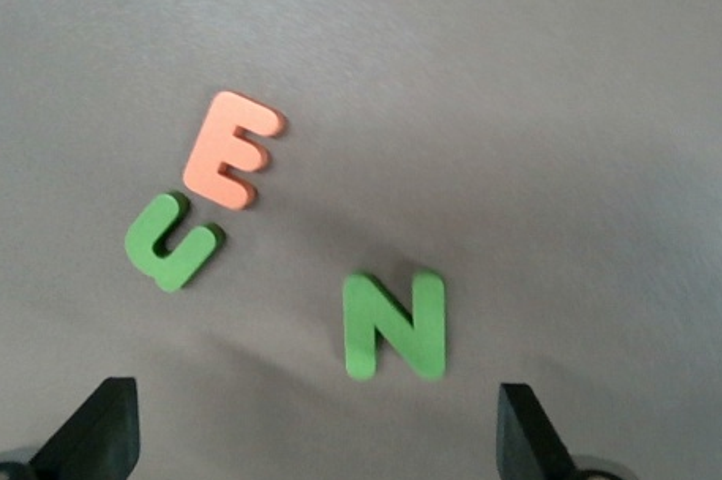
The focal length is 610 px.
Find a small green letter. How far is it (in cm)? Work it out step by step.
Pixel: (375, 315)
Opposite edges: (345, 327), (445, 324)
Size in pixels = sqrt((445 - 345)^2 + (327 - 324)^2) = 100 px
Physical size: about 2.9 cm
Depth = focal length * physical size / size in pixels = 610 * 2.9 / 100 = 17.7 cm
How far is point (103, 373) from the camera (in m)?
0.195
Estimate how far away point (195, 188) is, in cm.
17.8
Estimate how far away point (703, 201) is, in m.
0.174
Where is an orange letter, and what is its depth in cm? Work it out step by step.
Pixel: (234, 114)
Opposite edges: (212, 199), (252, 102)
Size in pixels = sqrt((252 - 212)^2 + (199 - 102)^2) = 105 px
Physical size: about 3.1 cm
Depth = focal length * physical size / size in pixels = 610 * 3.1 / 105 = 18.0 cm
